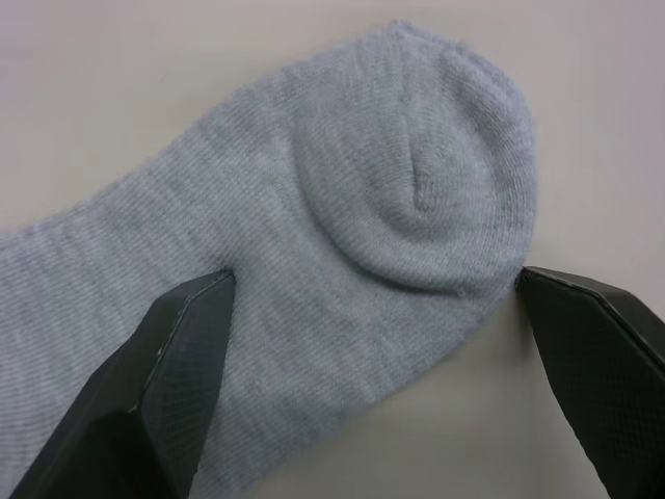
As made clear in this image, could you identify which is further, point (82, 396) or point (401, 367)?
point (401, 367)

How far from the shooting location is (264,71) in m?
0.106

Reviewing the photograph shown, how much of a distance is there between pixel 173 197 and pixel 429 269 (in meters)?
0.064

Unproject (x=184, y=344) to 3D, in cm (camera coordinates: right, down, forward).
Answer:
(-2.5, 1.6, 7.0)

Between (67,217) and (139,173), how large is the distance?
0.068ft

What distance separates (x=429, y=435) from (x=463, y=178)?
0.056m

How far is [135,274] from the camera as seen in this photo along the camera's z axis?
0.098 m

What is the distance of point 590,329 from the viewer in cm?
7.3

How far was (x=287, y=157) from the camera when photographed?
0.323 feet

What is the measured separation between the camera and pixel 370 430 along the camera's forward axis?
0.090m

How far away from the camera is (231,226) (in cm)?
9.7

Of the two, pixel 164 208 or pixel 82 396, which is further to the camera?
pixel 164 208

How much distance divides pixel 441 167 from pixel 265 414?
0.064 meters

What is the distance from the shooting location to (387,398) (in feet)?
0.298

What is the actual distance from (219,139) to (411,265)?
56mm

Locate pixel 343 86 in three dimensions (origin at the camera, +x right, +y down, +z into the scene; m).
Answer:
(0.003, -0.037, 0.094)

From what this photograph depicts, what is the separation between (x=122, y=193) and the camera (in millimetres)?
100

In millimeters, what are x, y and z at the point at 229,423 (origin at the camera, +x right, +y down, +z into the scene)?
(-22, 38, 87)

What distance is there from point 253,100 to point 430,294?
63mm

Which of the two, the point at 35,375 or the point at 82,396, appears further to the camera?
the point at 35,375

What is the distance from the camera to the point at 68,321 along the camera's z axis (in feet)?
0.308
